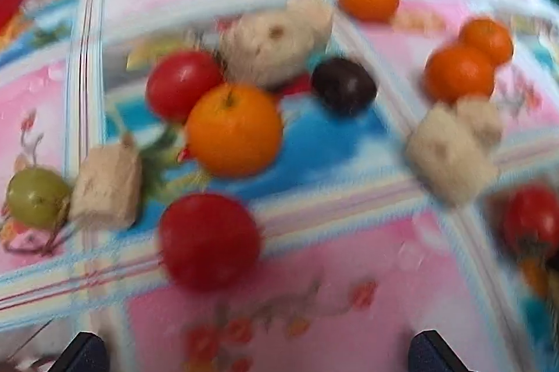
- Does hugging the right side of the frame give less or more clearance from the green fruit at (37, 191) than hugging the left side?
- More
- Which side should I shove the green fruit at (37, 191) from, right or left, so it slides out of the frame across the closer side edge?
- Right
